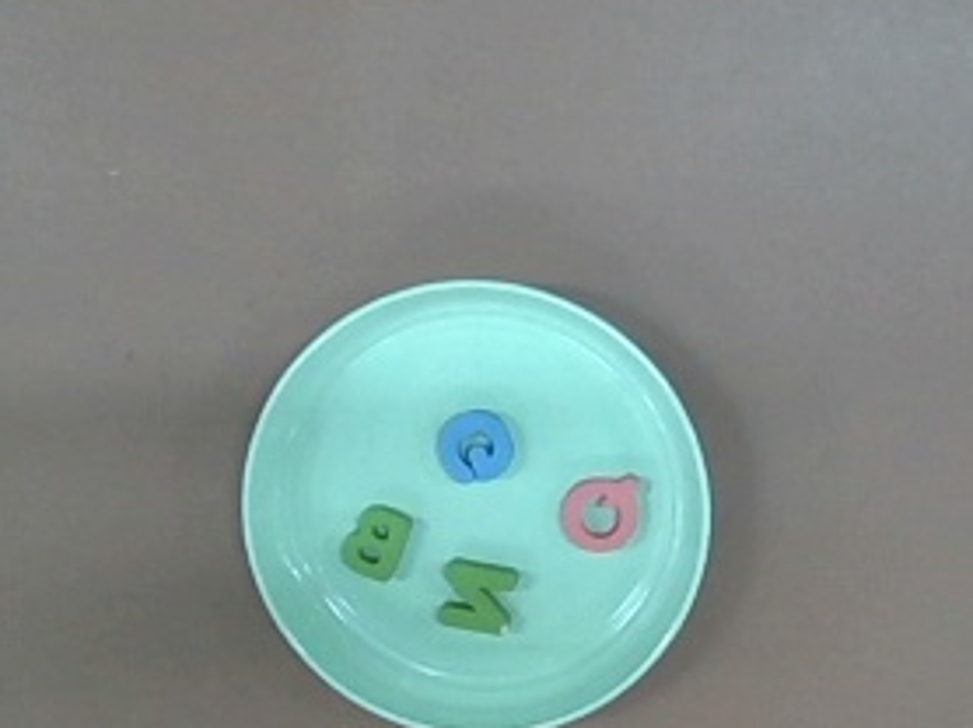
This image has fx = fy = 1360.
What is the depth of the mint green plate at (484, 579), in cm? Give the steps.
Actual size ≈ 19.8 cm
Opposite edges: (312, 345), (641, 674)
Size in the image = √((641 − 312)² + (674 − 345)²) = 465 px
Distance from the camera = focal length × actual size ÷ size in the image = 1360 × 19.8 ÷ 465 = 57.9 cm
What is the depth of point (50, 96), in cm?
58.2
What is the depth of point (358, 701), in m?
0.59
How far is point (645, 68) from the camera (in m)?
0.57
